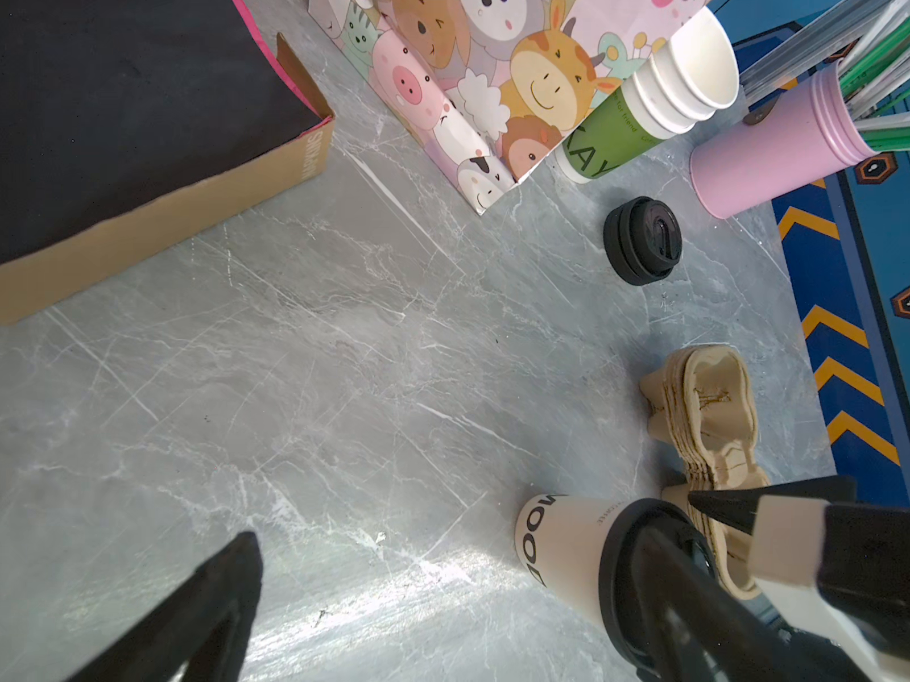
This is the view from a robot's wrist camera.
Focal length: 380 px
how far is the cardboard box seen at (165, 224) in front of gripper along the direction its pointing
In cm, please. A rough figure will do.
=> Around 16 cm
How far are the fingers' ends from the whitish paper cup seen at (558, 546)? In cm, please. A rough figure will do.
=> Around 21 cm
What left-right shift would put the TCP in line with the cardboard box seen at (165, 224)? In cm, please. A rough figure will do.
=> 16 cm to the left
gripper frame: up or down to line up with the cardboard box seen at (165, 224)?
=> Up
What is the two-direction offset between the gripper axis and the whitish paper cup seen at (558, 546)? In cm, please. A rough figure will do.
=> 8 cm to the right / 16 cm down
